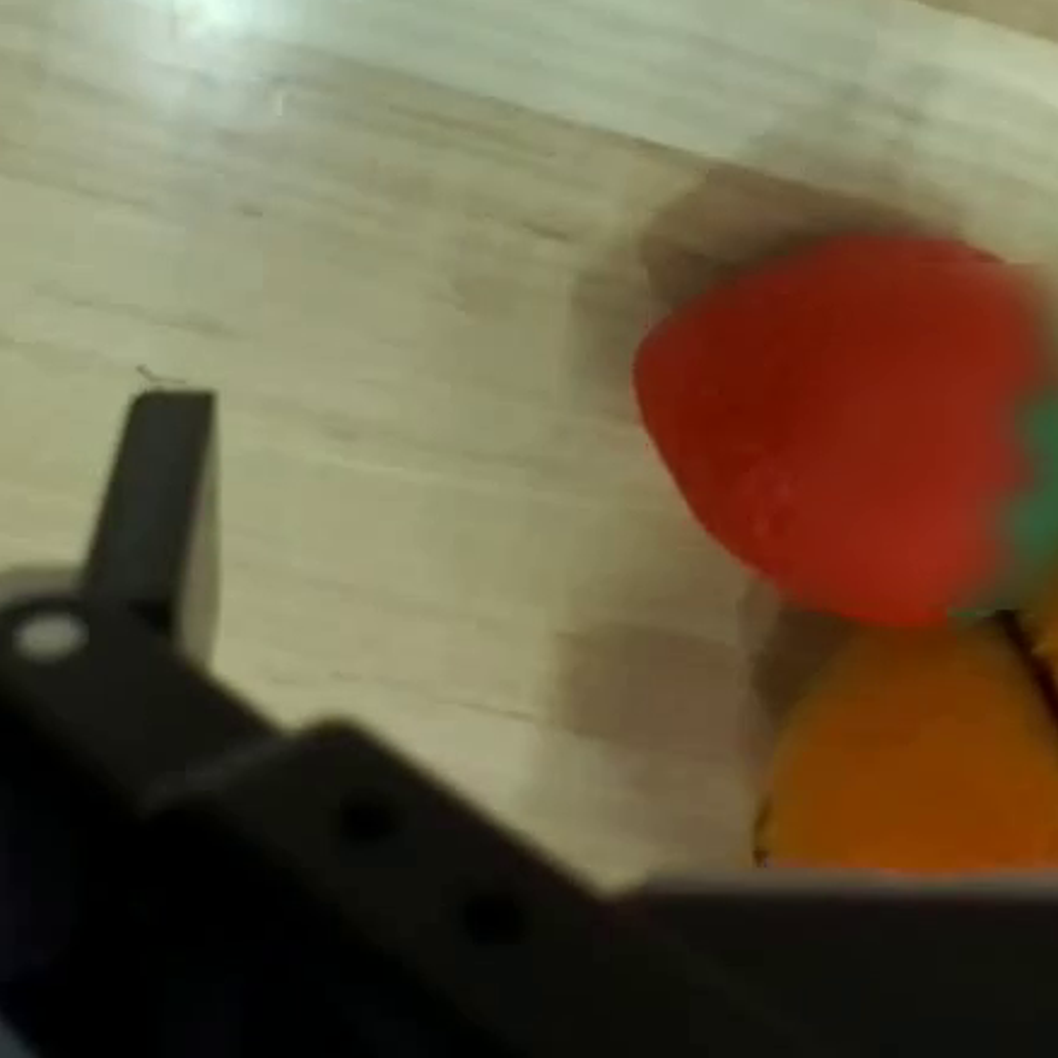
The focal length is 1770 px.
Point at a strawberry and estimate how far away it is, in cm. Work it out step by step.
Pixel: (849, 430)
Opposite edges: (783, 248), (980, 616)
Span in pixels = sqrt((980 - 783)^2 + (616 - 248)^2) = 417 px
True span ≈ 4.8 cm
Distance from the camera = focal length * true span / span in pixels = 1770 * 4.8 / 417 = 20.4 cm
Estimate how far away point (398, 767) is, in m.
0.094
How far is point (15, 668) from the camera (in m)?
0.109
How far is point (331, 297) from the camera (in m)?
0.228
